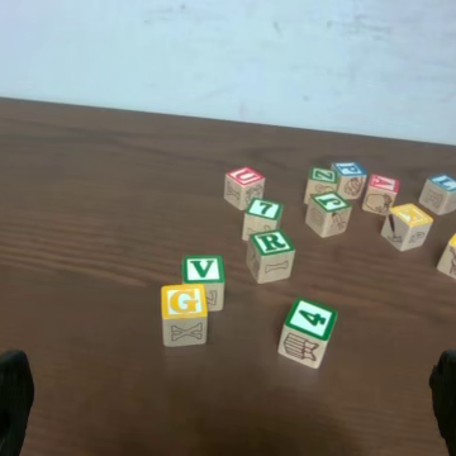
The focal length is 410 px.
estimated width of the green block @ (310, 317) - 3cm.
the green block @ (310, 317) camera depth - 27cm.
